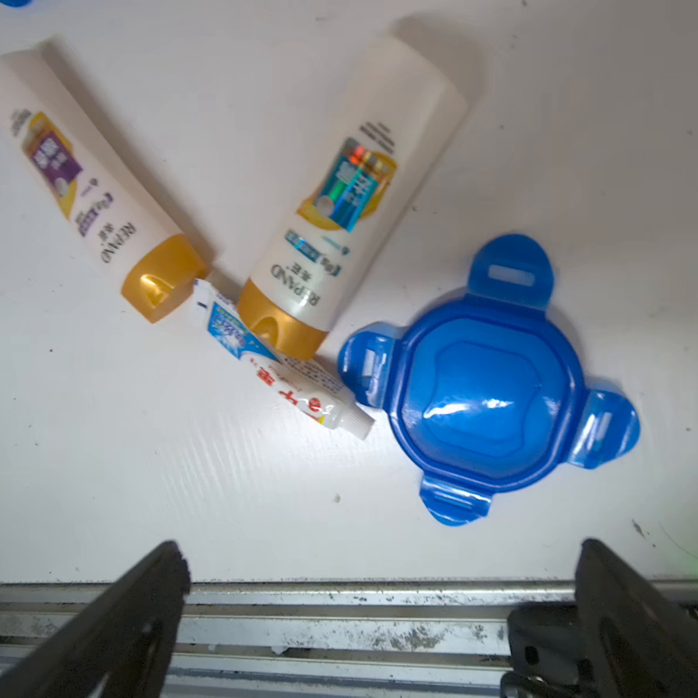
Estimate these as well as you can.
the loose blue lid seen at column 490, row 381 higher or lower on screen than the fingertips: Higher
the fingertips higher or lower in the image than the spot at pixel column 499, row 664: Higher
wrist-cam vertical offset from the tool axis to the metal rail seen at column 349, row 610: Down: 14.2 centimetres
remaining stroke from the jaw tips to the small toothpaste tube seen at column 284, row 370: 9.6 centimetres
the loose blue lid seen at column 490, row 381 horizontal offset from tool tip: Right: 5.0 centimetres
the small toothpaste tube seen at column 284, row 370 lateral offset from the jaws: Left: 4.4 centimetres
